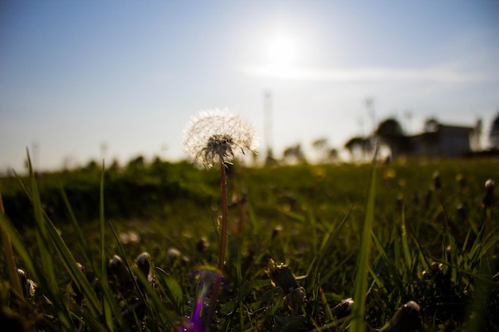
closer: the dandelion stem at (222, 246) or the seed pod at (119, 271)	The dandelion stem
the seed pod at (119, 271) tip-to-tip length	2.3 cm
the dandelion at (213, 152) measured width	4.1 cm
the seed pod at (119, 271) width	1.2 cm
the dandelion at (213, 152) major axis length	13.4 cm
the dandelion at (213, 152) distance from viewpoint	29.6 cm
